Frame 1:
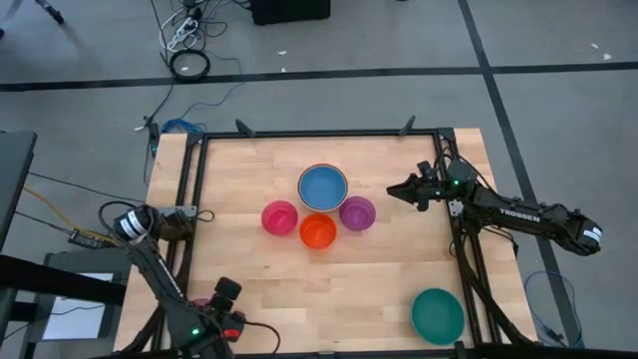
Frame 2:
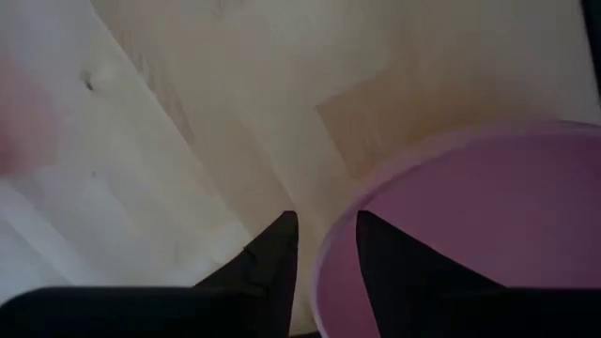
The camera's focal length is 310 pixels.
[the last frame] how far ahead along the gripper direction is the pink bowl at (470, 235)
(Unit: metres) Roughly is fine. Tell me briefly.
0.05 m more.

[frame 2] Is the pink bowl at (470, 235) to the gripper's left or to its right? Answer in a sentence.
It's right for the pink bowl at (470, 235).

